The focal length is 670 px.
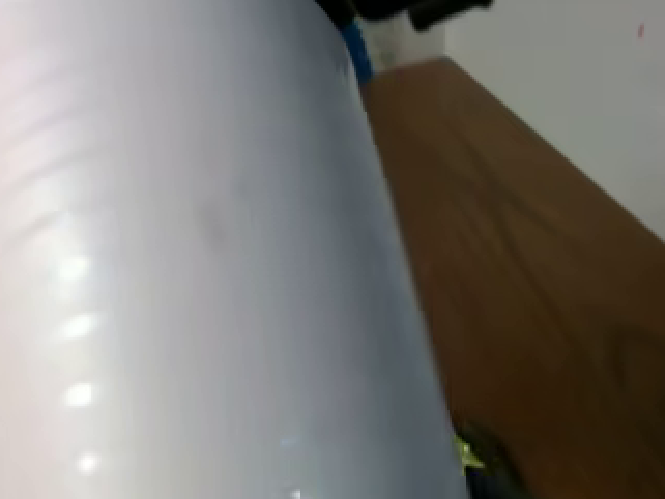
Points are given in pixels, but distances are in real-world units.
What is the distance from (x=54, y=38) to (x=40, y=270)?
0.100 ft

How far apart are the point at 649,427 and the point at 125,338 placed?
541 mm

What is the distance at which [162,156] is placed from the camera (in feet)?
0.241

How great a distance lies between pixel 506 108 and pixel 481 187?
6.82 inches

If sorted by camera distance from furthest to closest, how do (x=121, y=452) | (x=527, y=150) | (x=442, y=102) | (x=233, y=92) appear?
1. (x=442, y=102)
2. (x=527, y=150)
3. (x=233, y=92)
4. (x=121, y=452)

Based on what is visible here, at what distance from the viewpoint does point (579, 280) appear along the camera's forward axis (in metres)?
0.649

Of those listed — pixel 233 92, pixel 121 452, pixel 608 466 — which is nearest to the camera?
pixel 121 452

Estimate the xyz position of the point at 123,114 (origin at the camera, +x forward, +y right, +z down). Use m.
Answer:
(0.075, -0.024, -0.015)

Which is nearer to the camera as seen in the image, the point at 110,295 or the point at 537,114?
the point at 110,295

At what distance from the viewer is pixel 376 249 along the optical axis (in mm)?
81

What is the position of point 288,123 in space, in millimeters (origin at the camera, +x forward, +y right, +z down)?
(83, -6, -15)

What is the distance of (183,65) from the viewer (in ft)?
0.263

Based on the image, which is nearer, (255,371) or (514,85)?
(255,371)

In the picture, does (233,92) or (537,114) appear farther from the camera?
(537,114)

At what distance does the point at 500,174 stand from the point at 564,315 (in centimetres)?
21.9

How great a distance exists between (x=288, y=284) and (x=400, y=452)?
20 mm

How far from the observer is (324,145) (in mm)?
85

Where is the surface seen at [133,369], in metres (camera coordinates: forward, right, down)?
(0.062, -0.019, 0.012)

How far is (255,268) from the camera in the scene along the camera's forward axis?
0.227 ft

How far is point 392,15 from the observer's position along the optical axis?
0.190 metres

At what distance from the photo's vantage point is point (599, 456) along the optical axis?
1.670 ft

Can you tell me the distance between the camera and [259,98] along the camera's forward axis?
8.2 centimetres
